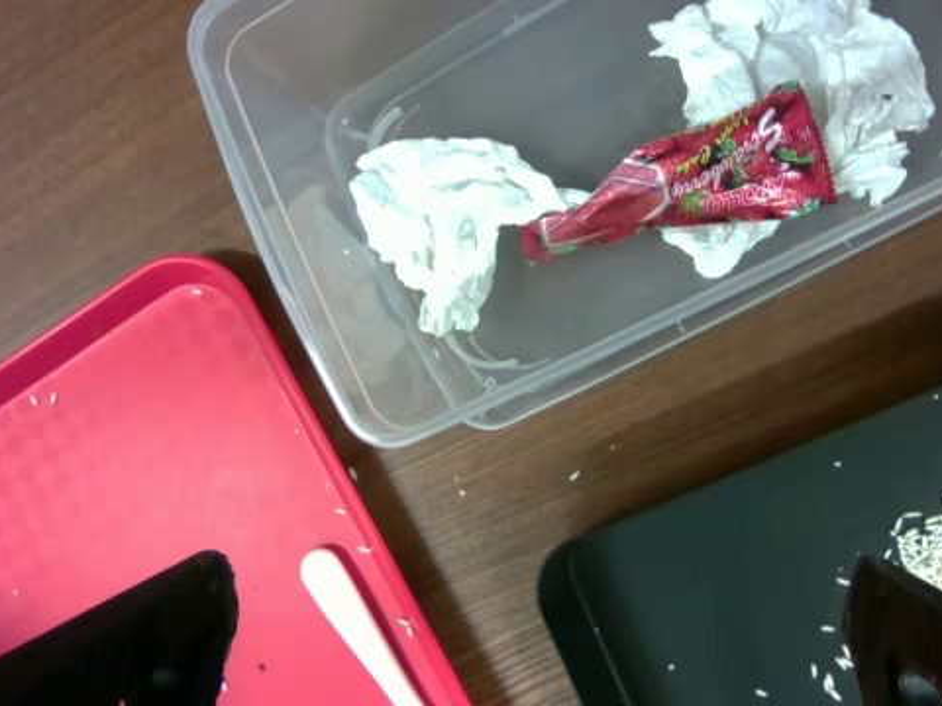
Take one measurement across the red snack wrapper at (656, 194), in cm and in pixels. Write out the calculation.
Physical span: about 13.1 cm
Edge pixels: (525, 238), (820, 140)
Apparent span = sqrt((820 - 525)^2 + (238 - 140)^2) = 311 px
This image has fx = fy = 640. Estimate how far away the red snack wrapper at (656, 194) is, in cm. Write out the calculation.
Distance = focal length * physical span / apparent span = 640 * 13.1 / 311 = 27.0 cm
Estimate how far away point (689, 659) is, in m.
0.298
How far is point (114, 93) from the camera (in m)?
0.359
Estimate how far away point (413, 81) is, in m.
0.326
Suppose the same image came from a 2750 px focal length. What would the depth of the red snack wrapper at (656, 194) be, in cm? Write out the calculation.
Distance = focal length * physical span / apparent span = 2750 * 13.1 / 311 = 115.8 cm
